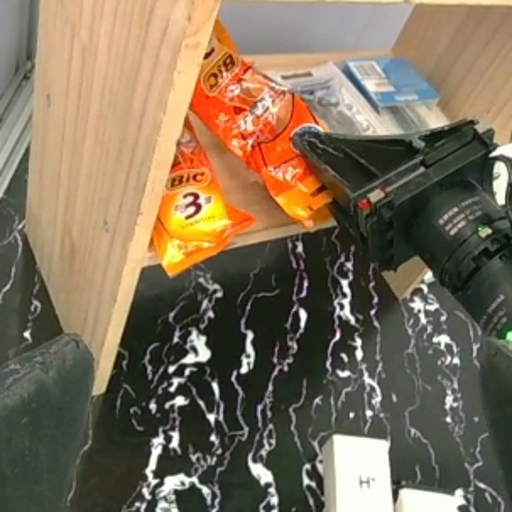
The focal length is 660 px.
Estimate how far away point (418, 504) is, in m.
0.615
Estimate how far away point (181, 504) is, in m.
0.576
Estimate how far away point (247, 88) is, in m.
0.454
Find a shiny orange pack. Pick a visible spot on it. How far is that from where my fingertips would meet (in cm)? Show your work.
Where the fingertips would meet: pixel (289, 353), depth ≈ 14.9 cm
Shiny orange pack: pixel (249, 110), depth ≈ 45.3 cm
Forward = object depth - fingertip depth = 45.3 - 14.9 = 30.4 cm
Right of the fingertips ≈ -3.2 cm
Down from the fingertips ≈ -12.7 cm
Total distance = √(forward² + right² + down²) = √(30.4² + (-3.2)² + (-12.7)²) = 33.1 cm
